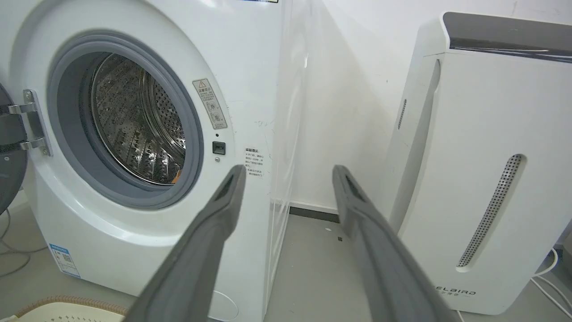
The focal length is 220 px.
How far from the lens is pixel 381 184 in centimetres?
68.3

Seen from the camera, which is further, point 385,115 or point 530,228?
point 385,115

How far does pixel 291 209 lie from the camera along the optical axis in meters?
1.021

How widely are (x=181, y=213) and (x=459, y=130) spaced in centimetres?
58.8

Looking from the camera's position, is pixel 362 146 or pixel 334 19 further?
pixel 362 146

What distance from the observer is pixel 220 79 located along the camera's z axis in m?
0.320

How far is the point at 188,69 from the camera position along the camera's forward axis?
1.120 feet

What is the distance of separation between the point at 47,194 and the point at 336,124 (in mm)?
848

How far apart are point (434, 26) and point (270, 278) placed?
707 mm

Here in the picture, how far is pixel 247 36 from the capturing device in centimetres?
29.3

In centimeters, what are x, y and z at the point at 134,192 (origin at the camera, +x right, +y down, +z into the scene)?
(-34.0, 7.7, 49.3)

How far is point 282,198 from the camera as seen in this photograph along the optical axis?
0.601 m

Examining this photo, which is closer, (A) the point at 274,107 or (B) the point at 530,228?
(A) the point at 274,107

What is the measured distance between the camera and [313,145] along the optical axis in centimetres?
88.0

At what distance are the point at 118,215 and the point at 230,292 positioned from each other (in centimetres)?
30.9

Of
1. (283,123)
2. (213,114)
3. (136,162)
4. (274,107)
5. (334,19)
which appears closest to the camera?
(274,107)

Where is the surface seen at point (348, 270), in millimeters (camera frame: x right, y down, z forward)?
(218, 382, 751)

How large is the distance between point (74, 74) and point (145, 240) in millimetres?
369

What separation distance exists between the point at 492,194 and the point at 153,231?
745 mm

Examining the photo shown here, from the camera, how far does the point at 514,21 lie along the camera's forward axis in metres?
0.452

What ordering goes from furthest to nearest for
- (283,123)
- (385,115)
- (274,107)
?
(385,115)
(283,123)
(274,107)

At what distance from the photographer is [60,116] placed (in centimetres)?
43.0

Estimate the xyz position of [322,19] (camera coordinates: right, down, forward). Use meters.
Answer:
(0.122, -0.458, 0.717)
